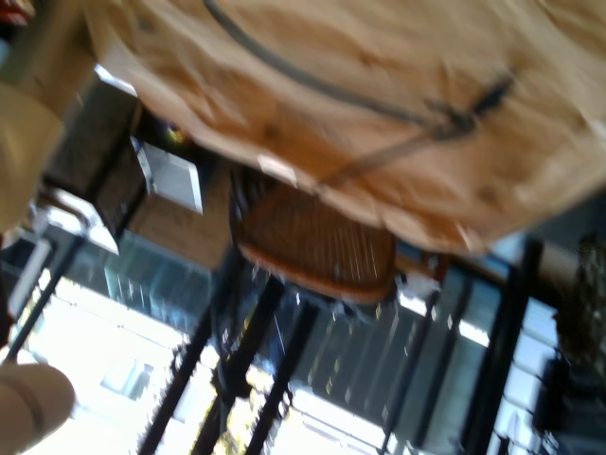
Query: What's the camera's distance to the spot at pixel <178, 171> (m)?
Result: Around 1.916 m.
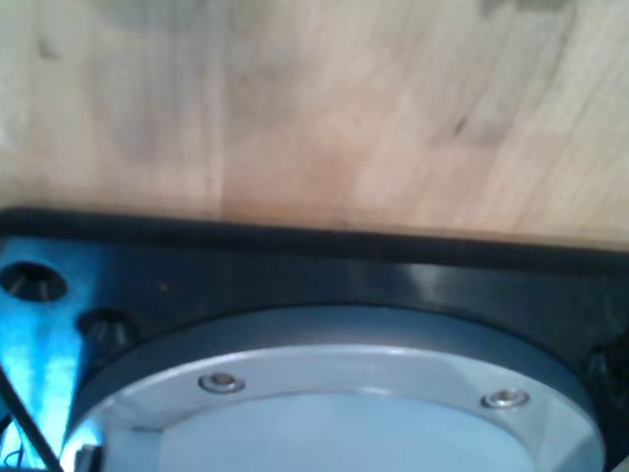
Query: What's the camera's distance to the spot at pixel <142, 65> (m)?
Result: Around 0.100 m.
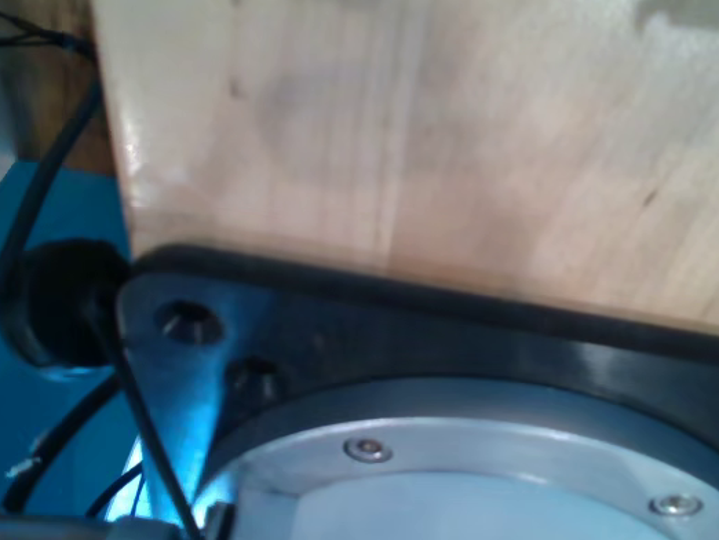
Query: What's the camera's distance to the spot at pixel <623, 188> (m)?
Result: Around 0.115 m.
